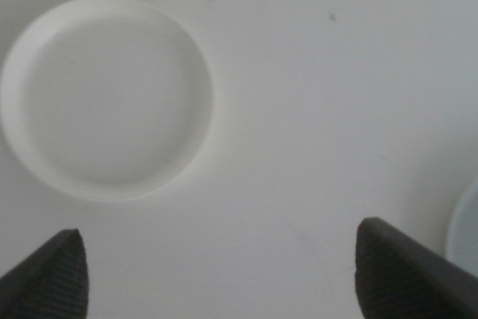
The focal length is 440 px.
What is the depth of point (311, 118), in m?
0.39
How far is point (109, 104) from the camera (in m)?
0.39
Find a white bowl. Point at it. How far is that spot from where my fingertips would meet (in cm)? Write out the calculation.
Where the fingertips would meet: pixel (226, 258), depth ≈ 11.9 cm
White bowl: pixel (105, 94), depth ≈ 39.1 cm
Forward = object depth - fingertip depth = 39.1 - 11.9 = 27.2 cm
Right of the fingertips ≈ -9.8 cm
Down from the fingertips ≈ -7.4 cm
Straight-line distance = √(forward² + right² + down²) = √(27.2² + (-9.8)² + (-7.4)²) = 29.8 cm
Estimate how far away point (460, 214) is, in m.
0.36
